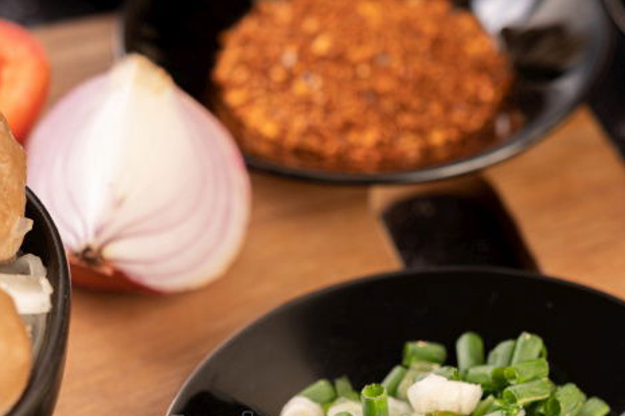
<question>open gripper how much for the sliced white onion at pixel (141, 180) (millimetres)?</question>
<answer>57</answer>
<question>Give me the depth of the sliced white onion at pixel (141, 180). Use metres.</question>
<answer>0.457</answer>
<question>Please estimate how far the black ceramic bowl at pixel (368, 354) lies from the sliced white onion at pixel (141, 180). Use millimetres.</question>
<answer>71</answer>
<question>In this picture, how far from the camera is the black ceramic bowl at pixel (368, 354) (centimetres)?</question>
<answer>43.9</answer>
